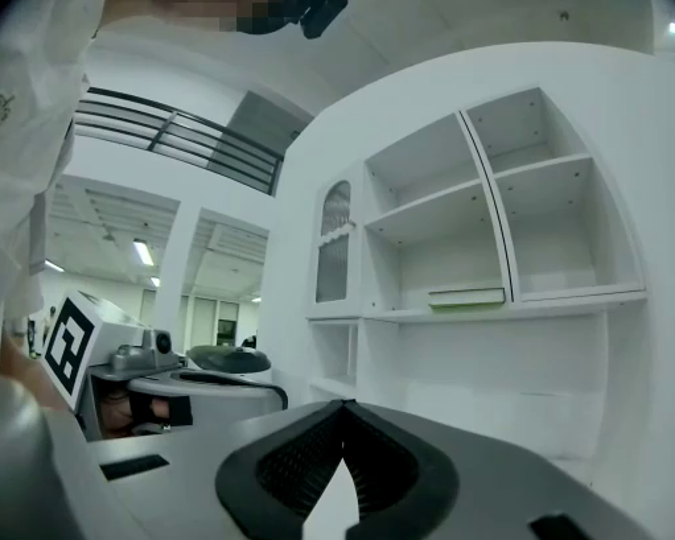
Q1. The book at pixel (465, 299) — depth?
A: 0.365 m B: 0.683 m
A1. A

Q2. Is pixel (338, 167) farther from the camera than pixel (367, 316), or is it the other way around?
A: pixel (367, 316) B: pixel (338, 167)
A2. B

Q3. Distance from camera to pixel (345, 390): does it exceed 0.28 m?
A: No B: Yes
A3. B

